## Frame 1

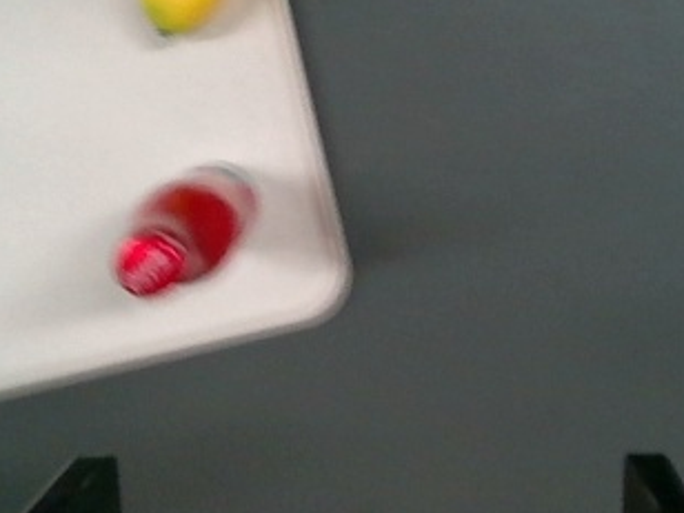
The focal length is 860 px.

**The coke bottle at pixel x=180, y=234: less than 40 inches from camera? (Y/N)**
Y.

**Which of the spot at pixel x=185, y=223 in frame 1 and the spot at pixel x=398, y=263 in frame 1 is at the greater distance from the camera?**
spot at pixel x=398, y=263 in frame 1

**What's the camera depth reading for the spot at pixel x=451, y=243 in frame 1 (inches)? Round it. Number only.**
21

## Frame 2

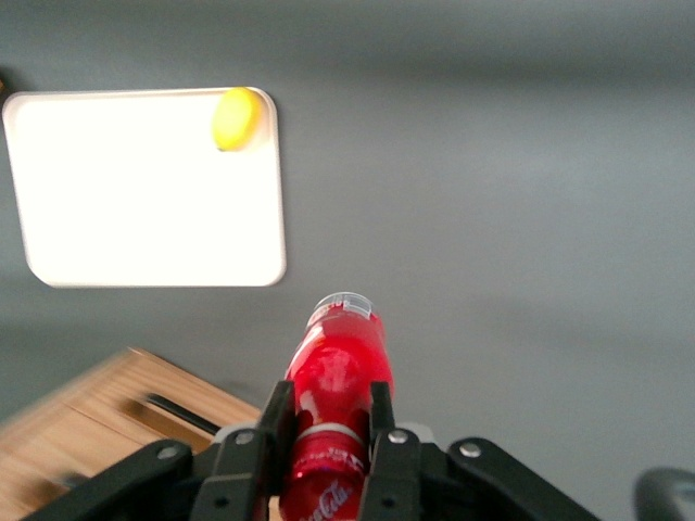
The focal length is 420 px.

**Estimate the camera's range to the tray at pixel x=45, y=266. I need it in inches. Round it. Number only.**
24

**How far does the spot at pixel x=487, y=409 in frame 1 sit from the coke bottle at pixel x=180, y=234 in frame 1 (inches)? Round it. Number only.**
10

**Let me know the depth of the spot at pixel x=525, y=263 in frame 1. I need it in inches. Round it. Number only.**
21

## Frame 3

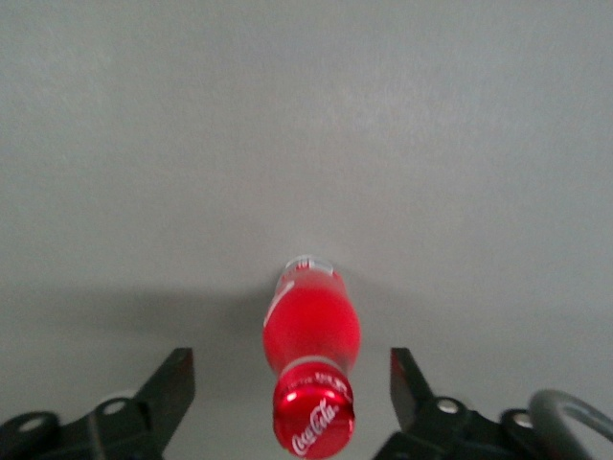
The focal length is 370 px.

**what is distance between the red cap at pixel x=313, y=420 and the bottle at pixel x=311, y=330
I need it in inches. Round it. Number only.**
2

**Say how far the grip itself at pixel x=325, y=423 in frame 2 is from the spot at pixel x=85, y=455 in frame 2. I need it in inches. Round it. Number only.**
18

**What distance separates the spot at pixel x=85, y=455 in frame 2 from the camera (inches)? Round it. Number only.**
18

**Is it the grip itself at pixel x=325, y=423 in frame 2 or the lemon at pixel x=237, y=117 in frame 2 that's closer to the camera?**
grip itself

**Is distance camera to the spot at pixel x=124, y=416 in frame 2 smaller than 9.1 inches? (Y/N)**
N.

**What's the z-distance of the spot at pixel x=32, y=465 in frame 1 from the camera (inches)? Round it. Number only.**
22

